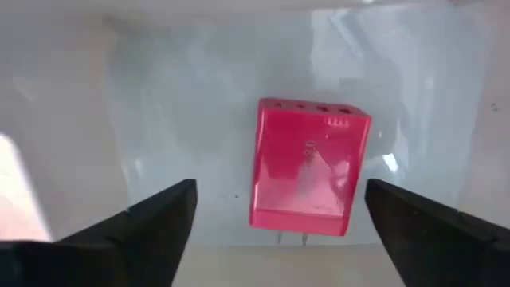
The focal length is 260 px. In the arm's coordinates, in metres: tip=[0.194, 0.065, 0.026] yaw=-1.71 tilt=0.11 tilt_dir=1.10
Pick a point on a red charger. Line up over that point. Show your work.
Red charger: at (309, 166)
Spot straight below the gripper: (281, 188)
Error right in the picture ≈ 0.010 m
Error up in the picture ≈ 0.012 m
Picture right, in the arm's axes = (cos(yaw), sin(yaw)) = (cos(-1.71), sin(-1.71)) = (-0.139, -0.990)
Picture up, in the arm's axes = (-sin(yaw), cos(yaw)) = (0.990, -0.139)
Move = error right × picture right + error up × picture up = 0.010 × (-0.139, -0.990) + 0.012 × (0.990, -0.139) = (0.010, -0.012) m
Target = tip + move = (0.194, 0.065) + (0.010, -0.012) = (0.204, 0.053) m
Distance to move = √(0.010² + (-0.012)²) = 0.016 m
Lined up before the move (within 0.02 m)? 0.016 < 0.02, so yes
